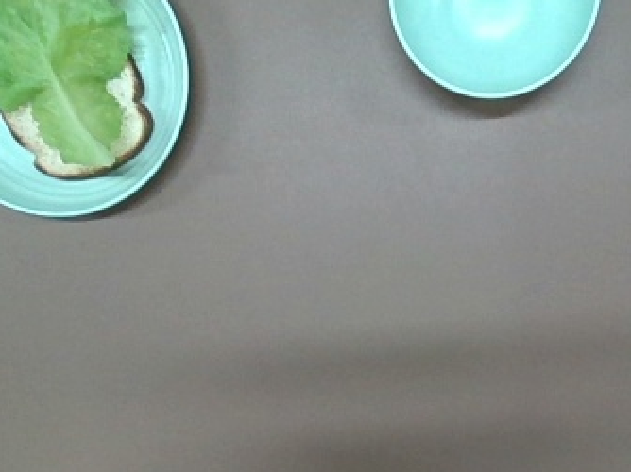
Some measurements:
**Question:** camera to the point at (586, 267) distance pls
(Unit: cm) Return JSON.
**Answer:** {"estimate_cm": 52.6}

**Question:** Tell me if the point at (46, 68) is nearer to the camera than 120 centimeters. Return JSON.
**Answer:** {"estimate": true}

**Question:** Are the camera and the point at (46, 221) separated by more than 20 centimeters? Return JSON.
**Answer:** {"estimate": true}

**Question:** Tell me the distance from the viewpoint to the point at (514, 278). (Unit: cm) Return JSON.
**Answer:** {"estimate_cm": 53.4}

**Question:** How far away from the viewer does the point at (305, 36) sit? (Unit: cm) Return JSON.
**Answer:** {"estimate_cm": 54.8}

